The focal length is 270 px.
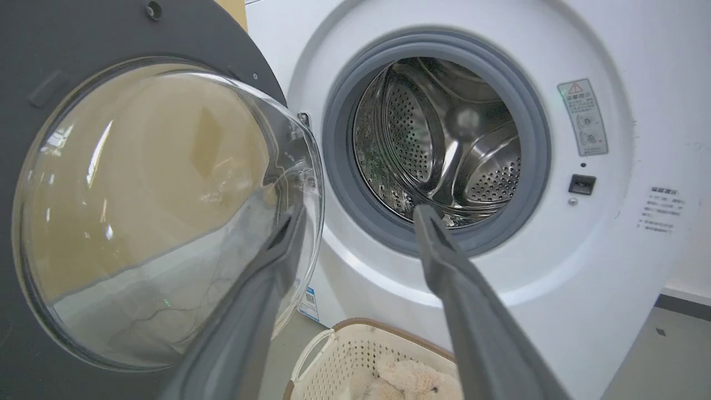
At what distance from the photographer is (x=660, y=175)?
0.244m

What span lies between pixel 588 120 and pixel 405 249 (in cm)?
30.4

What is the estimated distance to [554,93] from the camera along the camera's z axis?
0.283m

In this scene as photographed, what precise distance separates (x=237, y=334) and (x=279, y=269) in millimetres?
23

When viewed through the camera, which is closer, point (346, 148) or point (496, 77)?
point (496, 77)

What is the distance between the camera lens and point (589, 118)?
0.274m

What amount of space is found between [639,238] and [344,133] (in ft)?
1.347

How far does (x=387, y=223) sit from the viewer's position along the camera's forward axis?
51.3 cm

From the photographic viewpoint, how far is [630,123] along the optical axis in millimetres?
250

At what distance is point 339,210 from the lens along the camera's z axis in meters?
0.527

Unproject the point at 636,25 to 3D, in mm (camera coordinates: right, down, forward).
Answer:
(243, -149, 219)

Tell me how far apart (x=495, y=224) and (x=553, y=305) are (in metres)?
0.127

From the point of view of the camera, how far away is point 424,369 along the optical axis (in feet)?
1.486

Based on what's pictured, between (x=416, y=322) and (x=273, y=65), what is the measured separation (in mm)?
522

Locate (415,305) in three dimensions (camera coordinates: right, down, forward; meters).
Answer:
(0.108, 0.192, 0.485)

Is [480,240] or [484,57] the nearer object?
[484,57]

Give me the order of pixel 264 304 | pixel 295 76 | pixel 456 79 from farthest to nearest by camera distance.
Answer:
pixel 456 79, pixel 295 76, pixel 264 304

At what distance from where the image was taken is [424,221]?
9.9 cm

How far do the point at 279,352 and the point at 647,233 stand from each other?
0.715m

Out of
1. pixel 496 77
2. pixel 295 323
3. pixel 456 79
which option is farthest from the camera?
pixel 295 323

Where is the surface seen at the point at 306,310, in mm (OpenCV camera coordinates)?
(-126, 293, 708)

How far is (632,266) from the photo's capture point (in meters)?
0.283
